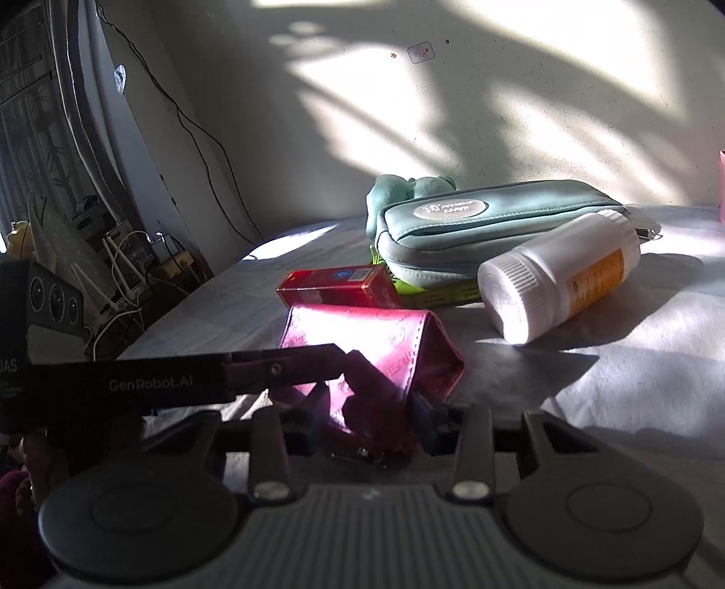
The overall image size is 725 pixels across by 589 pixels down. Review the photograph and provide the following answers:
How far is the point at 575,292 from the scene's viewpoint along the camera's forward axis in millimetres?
155

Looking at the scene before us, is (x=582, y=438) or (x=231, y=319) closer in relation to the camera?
(x=582, y=438)

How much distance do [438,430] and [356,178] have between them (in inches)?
19.38

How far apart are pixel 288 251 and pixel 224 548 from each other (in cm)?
53.0

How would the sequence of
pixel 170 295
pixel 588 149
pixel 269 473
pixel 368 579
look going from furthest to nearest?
pixel 170 295, pixel 588 149, pixel 269 473, pixel 368 579

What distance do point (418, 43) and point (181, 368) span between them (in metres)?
0.42

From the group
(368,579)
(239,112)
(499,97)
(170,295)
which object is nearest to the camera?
(368,579)

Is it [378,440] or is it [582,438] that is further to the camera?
[378,440]

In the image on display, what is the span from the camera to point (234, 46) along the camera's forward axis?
1.446 feet

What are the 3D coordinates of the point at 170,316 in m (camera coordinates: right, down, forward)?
(-0.348, 0.007, 0.510)

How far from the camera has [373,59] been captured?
356 mm

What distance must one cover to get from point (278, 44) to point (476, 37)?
32.5cm

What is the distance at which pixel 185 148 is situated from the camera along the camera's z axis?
627mm

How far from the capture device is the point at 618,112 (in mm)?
232

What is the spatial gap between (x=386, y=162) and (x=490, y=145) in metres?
0.16

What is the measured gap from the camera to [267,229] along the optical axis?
0.75m

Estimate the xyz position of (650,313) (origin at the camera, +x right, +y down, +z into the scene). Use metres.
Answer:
(0.166, 0.001, 0.150)

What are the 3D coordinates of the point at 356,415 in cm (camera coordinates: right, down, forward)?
(-0.6, 4.3, 13.7)

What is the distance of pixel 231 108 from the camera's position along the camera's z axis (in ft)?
1.82

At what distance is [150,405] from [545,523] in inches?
4.85

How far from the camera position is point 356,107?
0.42 meters

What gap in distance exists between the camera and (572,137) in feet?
0.94

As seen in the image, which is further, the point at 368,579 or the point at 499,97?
the point at 499,97
